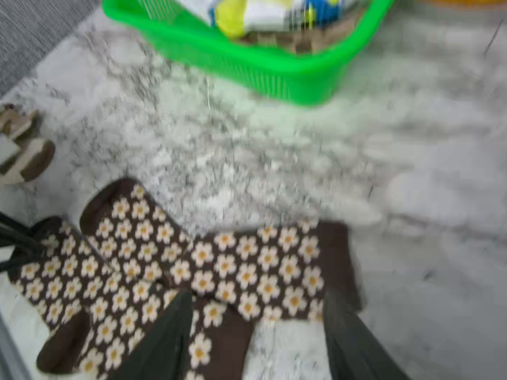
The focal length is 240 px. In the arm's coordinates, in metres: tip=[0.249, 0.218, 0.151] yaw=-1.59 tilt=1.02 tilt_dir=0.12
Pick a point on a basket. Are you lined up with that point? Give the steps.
Basket: pixel (269, 62)
Spot straight below the gripper: (292, 315)
Gap right in the image ≈ 0.003 m
Gap up in the image ≈ 0.179 m
Image right, in the arm's axes = (cos(yaw), sin(yaw)) = (cos(-1.59), sin(-1.59)) = (-0.019, -1.000)
Image up, in the arm's axes = (-sin(yaw), cos(yaw)) = (1.000, -0.019)
Move = gap right × image right + gap up × image up = 0.003 × (-0.019, -1.000) + 0.179 × (1.000, -0.019) = (0.179, -0.006) m
Target = tip + move = (0.249, 0.218) + (0.179, -0.006) = (0.428, 0.212) m
Length of the move = √(0.179² + (-0.006)²) = 0.179 m
Lined up (within 0.02 m)? 0.179 ≥ 0.02, so no
